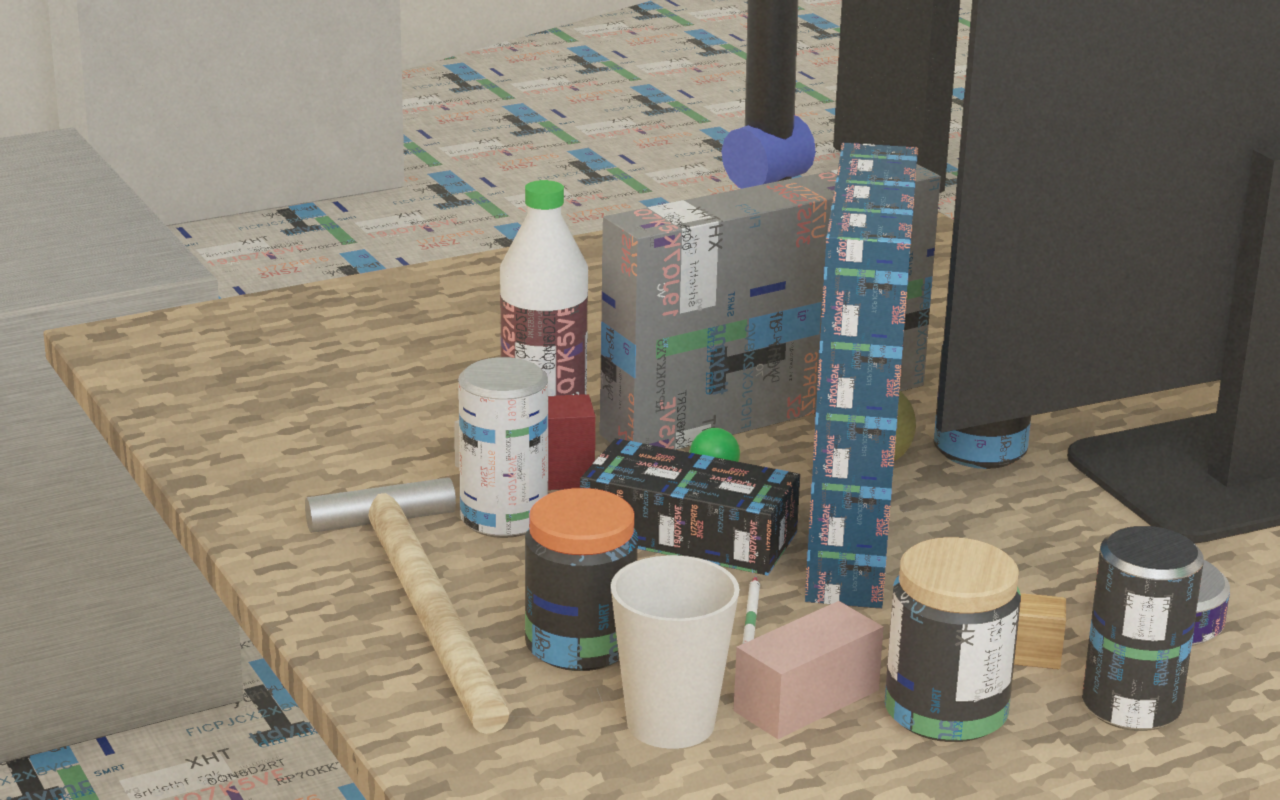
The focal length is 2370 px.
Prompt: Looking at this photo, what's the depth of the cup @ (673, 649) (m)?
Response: 1.48 m

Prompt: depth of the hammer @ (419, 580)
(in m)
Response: 1.66 m

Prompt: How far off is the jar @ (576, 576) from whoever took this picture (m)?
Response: 1.57 m

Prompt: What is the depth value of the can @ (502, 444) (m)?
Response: 1.73 m

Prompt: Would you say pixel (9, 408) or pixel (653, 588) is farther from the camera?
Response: Pixel (9, 408)

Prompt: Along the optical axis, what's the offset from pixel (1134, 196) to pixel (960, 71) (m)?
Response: 3.53 m

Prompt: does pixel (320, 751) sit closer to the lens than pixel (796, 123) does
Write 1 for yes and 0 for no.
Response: 0

